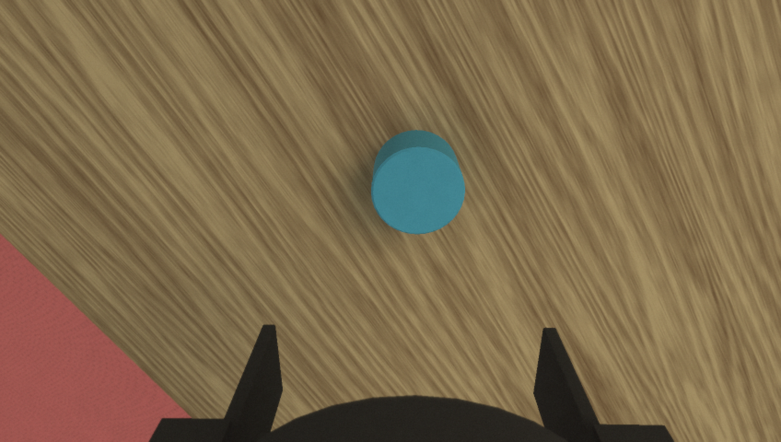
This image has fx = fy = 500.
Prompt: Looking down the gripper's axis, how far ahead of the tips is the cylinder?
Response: About 0.116 metres, forward only.

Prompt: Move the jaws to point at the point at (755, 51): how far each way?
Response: Translate 0.164 metres right and 0.061 metres up.

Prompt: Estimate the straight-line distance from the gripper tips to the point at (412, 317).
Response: Looks like 0.175 metres.

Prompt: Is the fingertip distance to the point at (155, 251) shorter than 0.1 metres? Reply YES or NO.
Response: NO.

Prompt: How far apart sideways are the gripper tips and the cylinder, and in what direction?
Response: It comes to 0.006 metres right.

